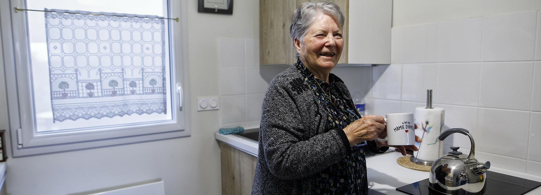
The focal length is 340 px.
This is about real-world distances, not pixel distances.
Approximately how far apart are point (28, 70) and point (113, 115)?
0.43 m

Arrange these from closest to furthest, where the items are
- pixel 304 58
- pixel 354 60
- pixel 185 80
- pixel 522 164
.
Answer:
1. pixel 304 58
2. pixel 522 164
3. pixel 354 60
4. pixel 185 80

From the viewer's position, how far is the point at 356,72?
192 cm

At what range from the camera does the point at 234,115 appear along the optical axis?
2.14 m

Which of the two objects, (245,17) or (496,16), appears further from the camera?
(245,17)

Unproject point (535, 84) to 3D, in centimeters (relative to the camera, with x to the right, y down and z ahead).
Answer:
(97, -5, 126)

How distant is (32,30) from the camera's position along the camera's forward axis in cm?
161

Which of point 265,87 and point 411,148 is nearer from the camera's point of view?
point 411,148

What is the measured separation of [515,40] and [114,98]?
72.9 inches

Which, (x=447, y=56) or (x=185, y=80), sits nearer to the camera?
(x=447, y=56)

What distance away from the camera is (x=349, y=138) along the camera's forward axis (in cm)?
86

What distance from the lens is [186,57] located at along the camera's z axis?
1.95 m

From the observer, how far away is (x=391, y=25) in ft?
5.67

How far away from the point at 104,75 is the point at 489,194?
176 cm

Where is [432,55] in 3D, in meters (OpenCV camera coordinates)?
(0.74, -0.19, 1.56)

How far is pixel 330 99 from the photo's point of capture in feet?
3.37

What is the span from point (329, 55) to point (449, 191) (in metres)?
0.56

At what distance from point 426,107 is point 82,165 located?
5.56 ft

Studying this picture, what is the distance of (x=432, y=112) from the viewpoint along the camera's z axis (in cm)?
135

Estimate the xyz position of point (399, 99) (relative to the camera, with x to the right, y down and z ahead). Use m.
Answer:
(0.64, 0.01, 1.71)

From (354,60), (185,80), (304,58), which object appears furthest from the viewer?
(185,80)

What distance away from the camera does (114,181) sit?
1.83 metres

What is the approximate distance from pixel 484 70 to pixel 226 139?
130cm
